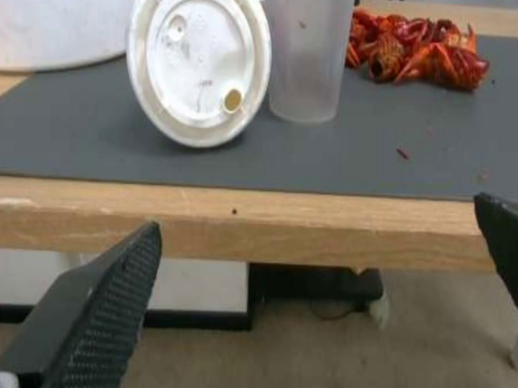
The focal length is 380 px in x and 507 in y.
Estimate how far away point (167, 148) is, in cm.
25.3
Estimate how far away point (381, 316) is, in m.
1.192
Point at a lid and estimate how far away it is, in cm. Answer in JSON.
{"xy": [198, 50], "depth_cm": 22.7}
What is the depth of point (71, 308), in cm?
7.9
